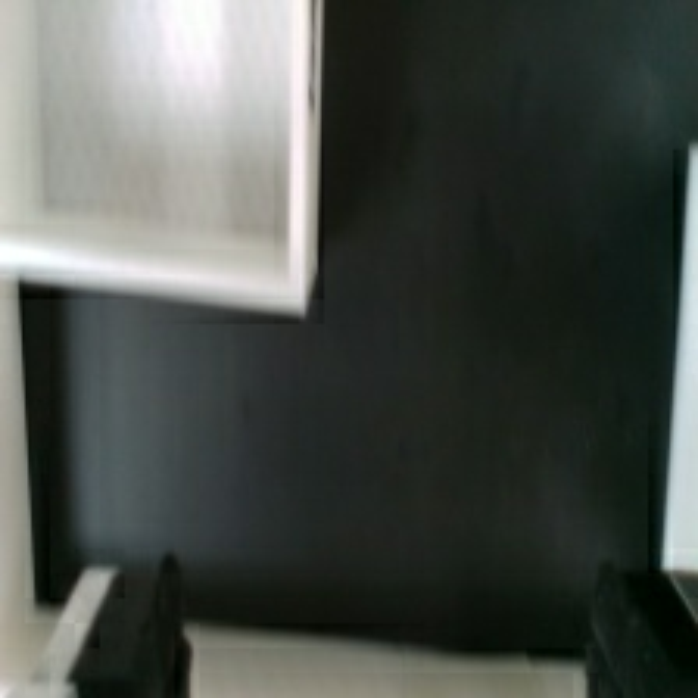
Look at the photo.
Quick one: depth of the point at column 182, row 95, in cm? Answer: 18.5
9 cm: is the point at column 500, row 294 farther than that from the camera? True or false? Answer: True.
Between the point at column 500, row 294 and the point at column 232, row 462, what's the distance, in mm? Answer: 116
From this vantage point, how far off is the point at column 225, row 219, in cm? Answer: 19.0
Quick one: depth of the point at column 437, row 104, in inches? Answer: 7.3
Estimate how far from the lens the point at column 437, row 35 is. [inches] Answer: 7.2
